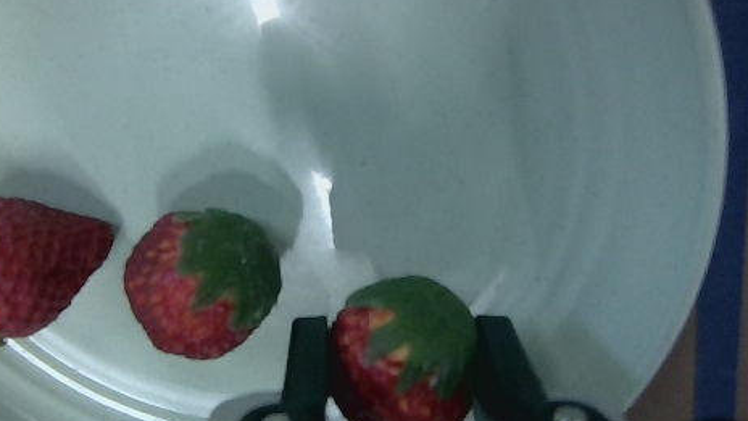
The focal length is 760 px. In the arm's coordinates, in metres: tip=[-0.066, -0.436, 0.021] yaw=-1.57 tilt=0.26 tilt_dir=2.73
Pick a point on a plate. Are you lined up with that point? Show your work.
Plate: pixel (398, 31)
Spot straight below the gripper: (403, 363)
Offset right in the image: about -0.002 m
Offset up in the image: about 0.067 m
Image right, in the arm's axes = (cos(yaw), sin(yaw)) = (cos(-1.57), sin(-1.57)) = (0.001, -1.000)
Image up, in the arm's axes = (-sin(yaw), cos(yaw)) = (1.000, 0.001)
Move = offset right * image right + offset up * image up = -0.002 * (0.001, -1.000) + 0.067 * (1.000, 0.001) = (0.067, 0.002) m
Target = tip + move = (-0.066, -0.436) + (0.067, 0.002) = (0.001, -0.434) m
Distance to move = sqrt(0.067^2 + 0.002^2) = 0.067 m
Lined up (within 0.02 m)? 0.067 >= 0.02, so no
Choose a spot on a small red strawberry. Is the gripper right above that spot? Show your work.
Small red strawberry: pixel (12, 260)
Spot straight below the gripper: (403, 363)
Offset right in the image: about -0.081 m
Offset up in the image: about 0.022 m
Image right, in the arm's axes = (cos(yaw), sin(yaw)) = (cos(-1.57), sin(-1.57)) = (0.001, -1.000)
Image up, in the arm's axes = (-sin(yaw), cos(yaw)) = (1.000, 0.001)
Move = offset right * image right + offset up * image up = -0.081 * (0.001, -1.000) + 0.022 * (1.000, 0.001) = (0.022, 0.081) m
Target = tip + move = (-0.066, -0.436) + (0.022, 0.081) = (-0.044, -0.355) m
Distance to move = sqrt(0.022^2 + 0.081^2) = 0.084 m
Lined up (within 0.02 m)? 0.084 >= 0.02, so no
